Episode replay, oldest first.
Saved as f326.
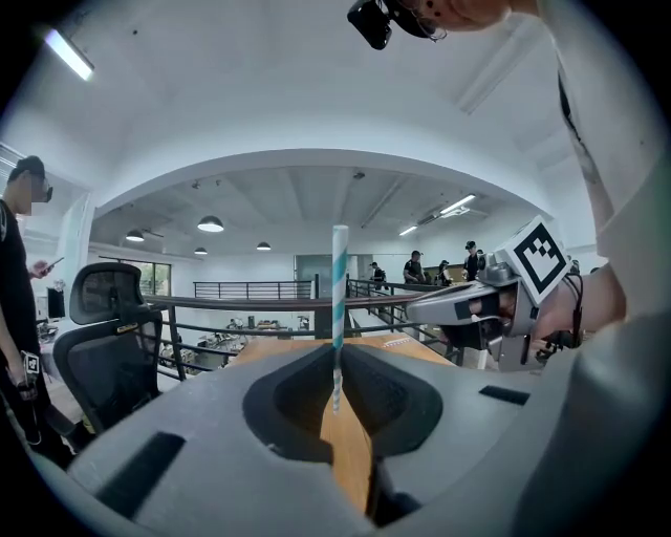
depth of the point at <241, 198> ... 4.13 m
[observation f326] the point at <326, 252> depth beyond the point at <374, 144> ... 5.59 m
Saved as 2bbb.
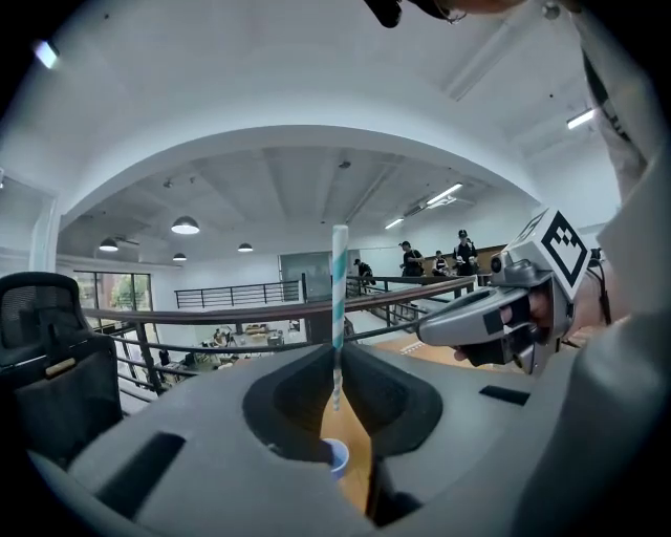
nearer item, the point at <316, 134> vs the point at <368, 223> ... the point at <316, 134>
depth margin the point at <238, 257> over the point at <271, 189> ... 1.89 m
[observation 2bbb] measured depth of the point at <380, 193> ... 4.57 m
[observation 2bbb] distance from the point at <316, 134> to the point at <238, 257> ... 6.22 m
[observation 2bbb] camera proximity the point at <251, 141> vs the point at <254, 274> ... the point at <251, 141>
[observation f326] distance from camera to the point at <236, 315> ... 6.20 m
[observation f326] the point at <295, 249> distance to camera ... 6.59 m
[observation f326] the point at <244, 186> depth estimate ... 3.66 m
